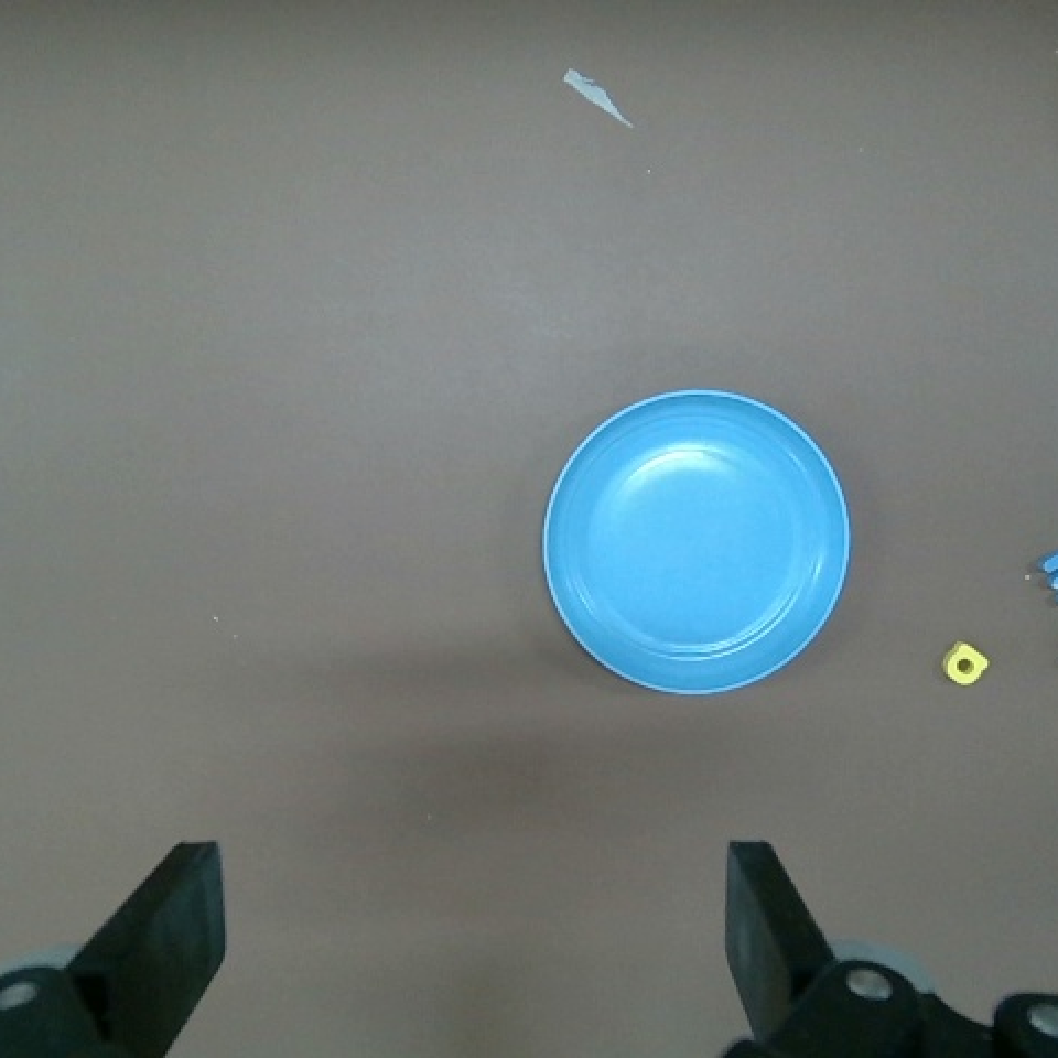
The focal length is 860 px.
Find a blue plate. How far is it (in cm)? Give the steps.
Pixel: (697, 512)
Edges: (545, 542), (847, 542)
Span in the image = 847 - 545 = 302 px
True span ~ 19.5 cm
Depth = focal length * true span / span in the image = 860 * 19.5 / 302 = 55.5 cm
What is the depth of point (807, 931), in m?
0.117
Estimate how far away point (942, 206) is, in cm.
55.0
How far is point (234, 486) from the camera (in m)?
0.576
